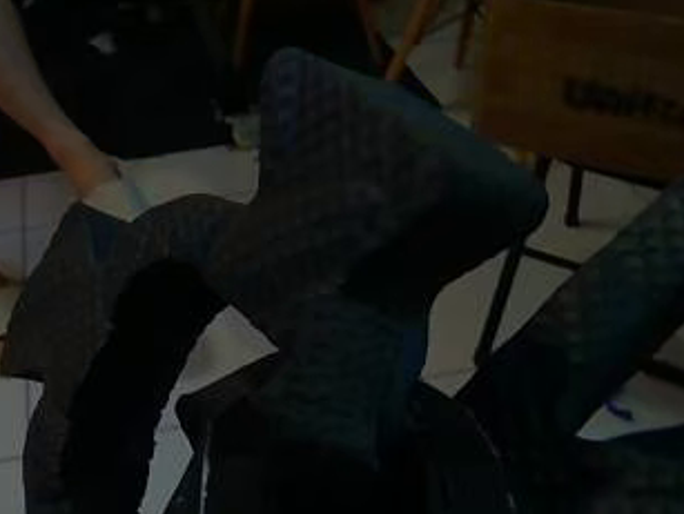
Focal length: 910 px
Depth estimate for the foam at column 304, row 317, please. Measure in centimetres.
Roughly 8.7cm.

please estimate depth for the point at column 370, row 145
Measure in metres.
I'd say 0.087m.

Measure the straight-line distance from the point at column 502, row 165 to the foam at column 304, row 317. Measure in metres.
I get 0.026m.

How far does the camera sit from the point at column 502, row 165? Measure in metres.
Roughly 0.094m from the viewpoint.

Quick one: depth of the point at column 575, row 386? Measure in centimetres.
Approximately 10.0cm.

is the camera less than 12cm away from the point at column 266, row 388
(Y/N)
Y.

